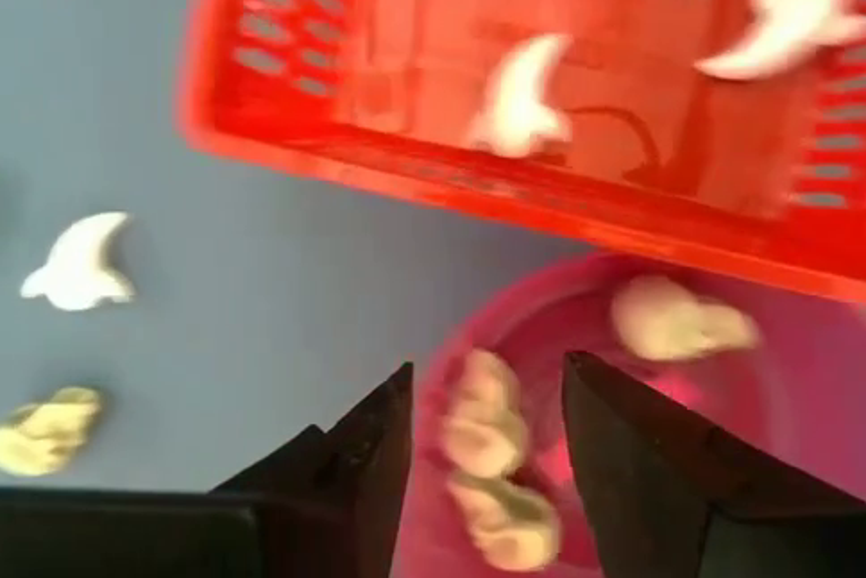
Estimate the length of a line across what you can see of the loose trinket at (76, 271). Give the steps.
Actual span ≈ 2.5 cm
Edge pixels: (73, 225), (79, 310)
Apparent span = √((79 − 73)² + (310 − 225)²) = 85 px
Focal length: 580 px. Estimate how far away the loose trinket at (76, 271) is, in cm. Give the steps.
Depth = focal length × actual span ÷ apparent span = 580 × 2.5 ÷ 85 = 17.1 cm
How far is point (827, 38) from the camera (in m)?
0.138
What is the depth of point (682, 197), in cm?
15.4
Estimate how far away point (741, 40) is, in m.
0.147
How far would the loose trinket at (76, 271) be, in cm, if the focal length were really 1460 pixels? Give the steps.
Depth = focal length × actual span ÷ apparent span = 1460 × 2.5 ÷ 85 = 42.9 cm
